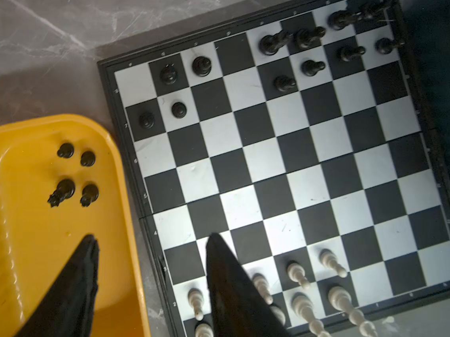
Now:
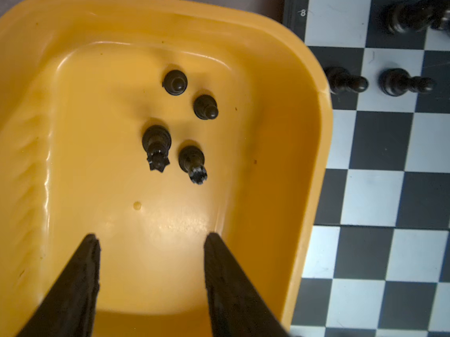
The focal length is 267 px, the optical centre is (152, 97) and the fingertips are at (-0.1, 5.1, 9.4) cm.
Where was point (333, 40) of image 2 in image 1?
[139, 99]
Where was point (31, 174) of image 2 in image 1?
out of view
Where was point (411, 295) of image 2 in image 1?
[250, 235]
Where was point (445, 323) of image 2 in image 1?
[282, 246]
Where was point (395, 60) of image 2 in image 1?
[177, 97]
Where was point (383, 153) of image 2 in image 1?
[192, 151]
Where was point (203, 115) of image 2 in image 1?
[87, 164]
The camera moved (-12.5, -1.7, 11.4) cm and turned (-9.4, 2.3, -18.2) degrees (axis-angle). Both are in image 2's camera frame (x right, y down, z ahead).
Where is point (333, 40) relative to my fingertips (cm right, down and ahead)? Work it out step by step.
Same point in image 1: (139, 99)
Lens distortion: small
Without the rotation = (139, 99) rotated by (9.4, -2.3, 18.2) degrees = (135, 50)
Parallax in x = 135 - 333 = -198 px
Pixels from centre = 135 - 152 = -17 px
Depth = (focal length * move right - pixels from centre * move ahead) / parallax = (267 * (-12.5) - (-17) * 11.4) / (-198) = (-3337.5 - (-193.8)) / (-198) = -3143.7 / (-198) = 15.9 cm
Right of the camera ~ 10.8 cm
Down from the camera ~ -3.2 cm
From the fingertips = (right, down, depth) - fingertips = (10.8, -3.2, 15.9) - (-0.1, 5.1, 9.4) = (10.9, -8.3, 6.5) cm
If I closed now, would that point be between the fingertips? no
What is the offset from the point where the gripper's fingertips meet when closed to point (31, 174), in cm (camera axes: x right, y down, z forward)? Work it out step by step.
Same point in image 1: out of view, so can't triangulate
Depth by eye ~ 17.5 cm
Right of the camera ~ -7.9 cm
Down from the camera ~ 4.7 cm
From the fingertips = (right, down, depth) - fingertips = (-7.9, 4.7, 17.5) - (-0.1, 5.1, 9.4) = (-7.8, -0.4, 8.1) cm
If I closed now, would that point be between the fingertips? no
